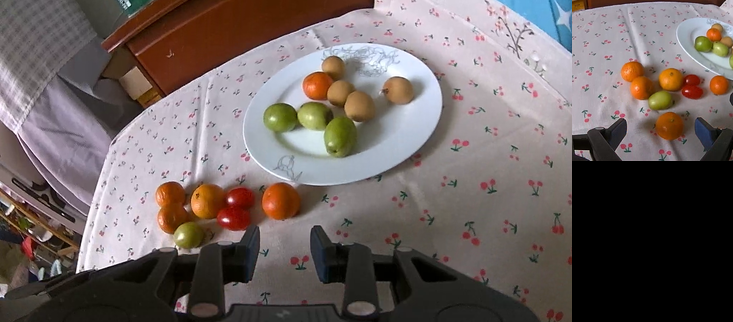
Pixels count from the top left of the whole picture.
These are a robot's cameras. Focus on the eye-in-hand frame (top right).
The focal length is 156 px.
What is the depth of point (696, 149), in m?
0.17
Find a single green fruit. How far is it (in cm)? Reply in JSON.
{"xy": [660, 100], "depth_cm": 18.7}
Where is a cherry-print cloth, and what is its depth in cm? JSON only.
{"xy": [578, 56], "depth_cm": 24.1}
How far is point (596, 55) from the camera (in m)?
0.25
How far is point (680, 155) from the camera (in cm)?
16.3
